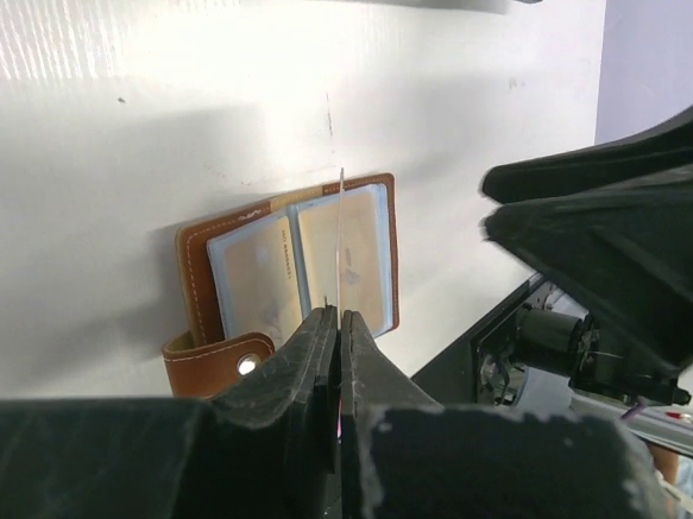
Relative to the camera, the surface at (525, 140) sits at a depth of 44 cm.
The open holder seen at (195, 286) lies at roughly 17 cm from the camera.
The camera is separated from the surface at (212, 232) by 18 cm.
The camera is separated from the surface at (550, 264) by 16 cm.
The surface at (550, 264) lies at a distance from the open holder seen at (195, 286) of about 13 cm.
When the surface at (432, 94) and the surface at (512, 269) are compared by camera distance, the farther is the surface at (512, 269).
